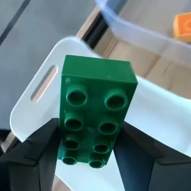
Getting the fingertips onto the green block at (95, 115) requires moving 0.2 cm right, 1.9 cm up and 2.3 cm back.
